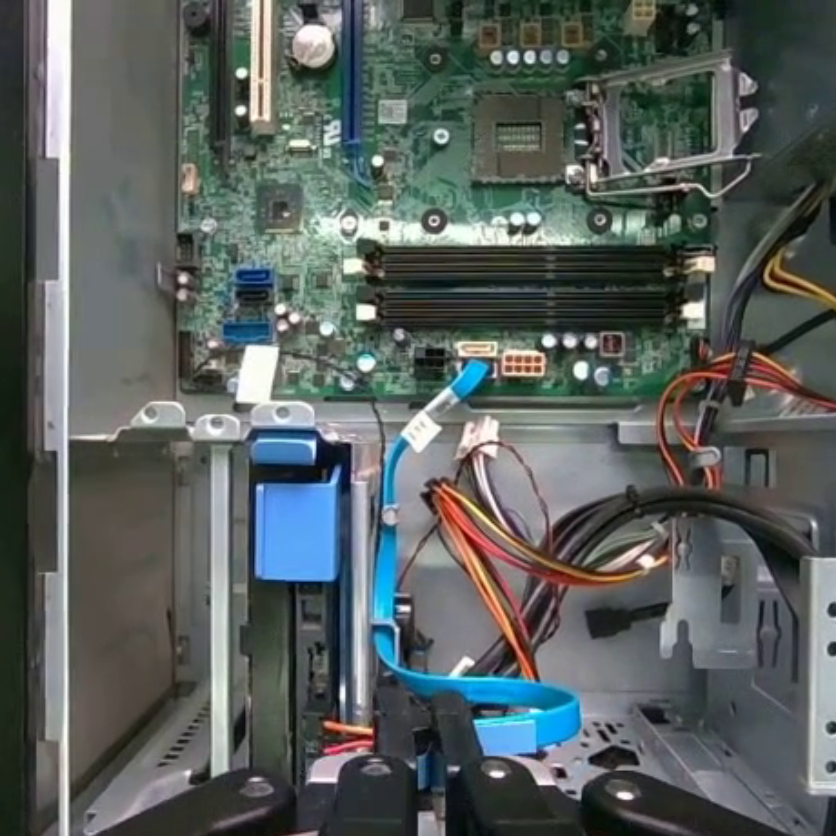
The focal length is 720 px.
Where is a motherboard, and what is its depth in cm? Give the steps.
Pixel: (427, 186)
Edge pixels: (179, 200), (713, 200)
Span in the image = 713 - 179 = 534 px
Real span ≈ 24.7 cm
Distance = focal length · real span / span in the image = 720 · 24.7 / 534 = 33.3 cm
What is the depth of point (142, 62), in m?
0.302
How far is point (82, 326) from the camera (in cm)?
25.1
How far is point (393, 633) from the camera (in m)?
0.264
